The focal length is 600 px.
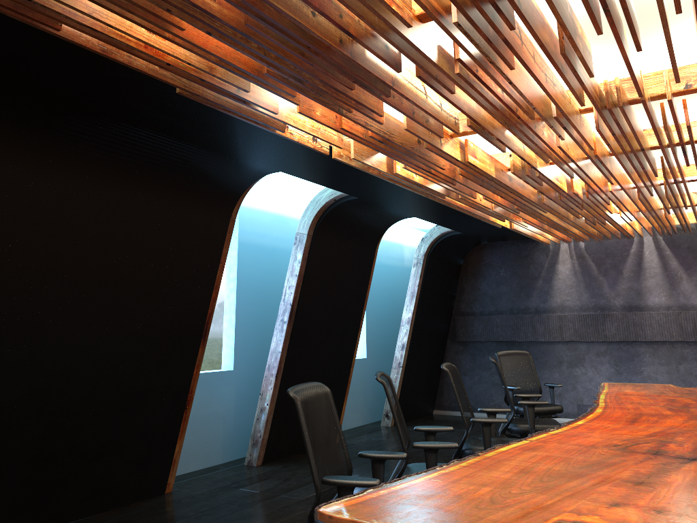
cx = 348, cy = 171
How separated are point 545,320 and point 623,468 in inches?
297

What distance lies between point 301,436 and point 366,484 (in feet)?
16.6

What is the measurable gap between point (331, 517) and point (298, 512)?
324cm

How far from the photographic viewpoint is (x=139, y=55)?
10.2ft

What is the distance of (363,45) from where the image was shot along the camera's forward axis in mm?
3034

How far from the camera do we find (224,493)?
5786 millimetres

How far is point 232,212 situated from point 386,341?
19.0ft

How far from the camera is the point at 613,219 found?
8039 millimetres

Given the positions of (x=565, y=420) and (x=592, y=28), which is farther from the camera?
(x=565, y=420)

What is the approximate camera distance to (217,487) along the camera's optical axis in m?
6.00

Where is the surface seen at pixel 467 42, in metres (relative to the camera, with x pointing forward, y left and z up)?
(3.10, -0.62, 0.67)

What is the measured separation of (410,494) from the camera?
104 inches

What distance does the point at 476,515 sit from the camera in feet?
7.68

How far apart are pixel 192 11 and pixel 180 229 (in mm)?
3264

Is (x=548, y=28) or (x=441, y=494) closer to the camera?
(x=441, y=494)

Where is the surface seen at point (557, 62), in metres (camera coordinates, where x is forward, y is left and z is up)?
(3.27, -1.14, 0.60)

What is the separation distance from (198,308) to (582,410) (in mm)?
6994

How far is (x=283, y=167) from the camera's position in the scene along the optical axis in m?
5.72

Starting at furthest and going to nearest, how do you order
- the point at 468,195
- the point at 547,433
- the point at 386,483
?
the point at 468,195 → the point at 547,433 → the point at 386,483

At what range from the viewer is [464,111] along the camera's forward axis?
3941 millimetres

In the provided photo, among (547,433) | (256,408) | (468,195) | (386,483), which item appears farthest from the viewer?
(256,408)

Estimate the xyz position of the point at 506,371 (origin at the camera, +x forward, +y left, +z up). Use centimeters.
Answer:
(784, -208, -262)

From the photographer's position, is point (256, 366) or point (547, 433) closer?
point (547, 433)
